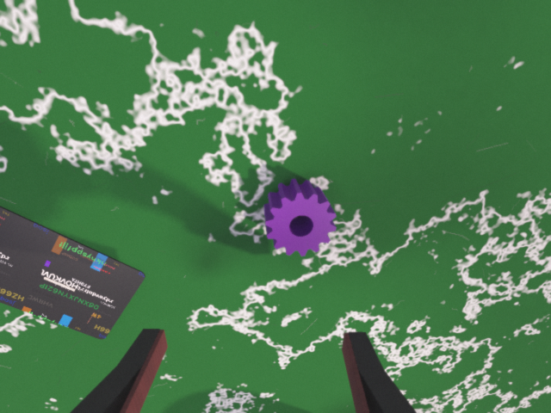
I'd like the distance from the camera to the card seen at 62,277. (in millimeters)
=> around 143 millimeters
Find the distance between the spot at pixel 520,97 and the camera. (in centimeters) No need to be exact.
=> around 12 centimeters
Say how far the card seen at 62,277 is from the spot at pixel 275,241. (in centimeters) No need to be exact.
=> around 11 centimeters
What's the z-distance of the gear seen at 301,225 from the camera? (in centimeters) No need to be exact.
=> around 13 centimeters
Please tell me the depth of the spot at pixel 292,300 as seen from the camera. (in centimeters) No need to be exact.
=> around 16 centimeters
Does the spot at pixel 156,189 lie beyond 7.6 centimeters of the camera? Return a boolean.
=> true
